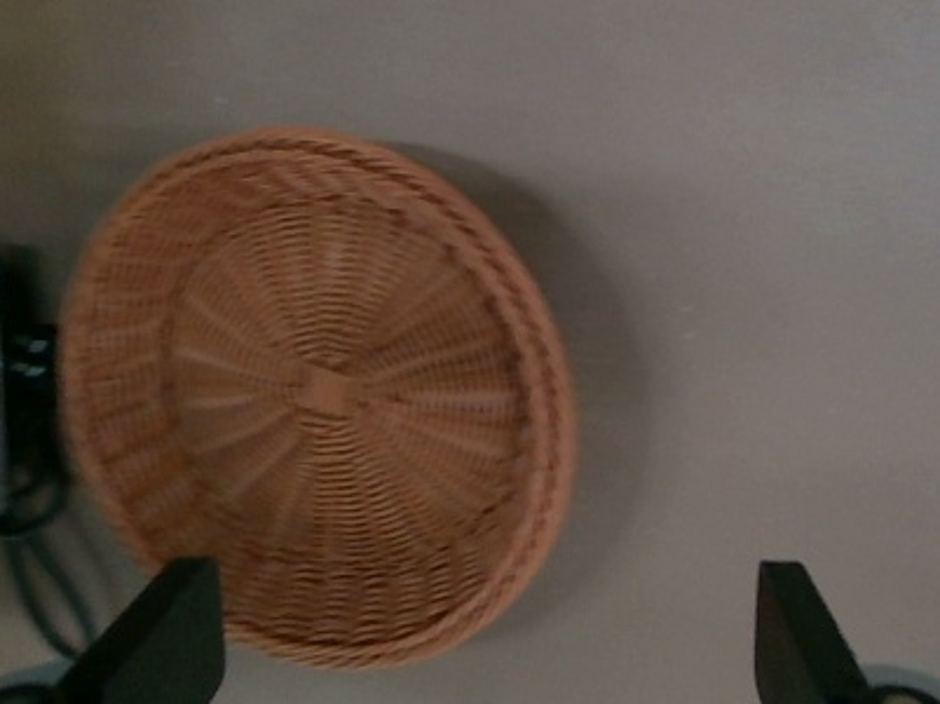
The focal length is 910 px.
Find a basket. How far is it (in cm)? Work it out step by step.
Pixel: (319, 393)
Edge pixels: (108, 221), (535, 569)
Apparent span = sqrt((535 - 108)^2 + (569 - 221)^2) = 551 px
Physical span ≈ 28.6 cm
Distance from the camera = focal length * physical span / apparent span = 910 * 28.6 / 551 = 47.2 cm
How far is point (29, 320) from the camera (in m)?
0.56
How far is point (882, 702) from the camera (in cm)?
10.4
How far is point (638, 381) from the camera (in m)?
0.49
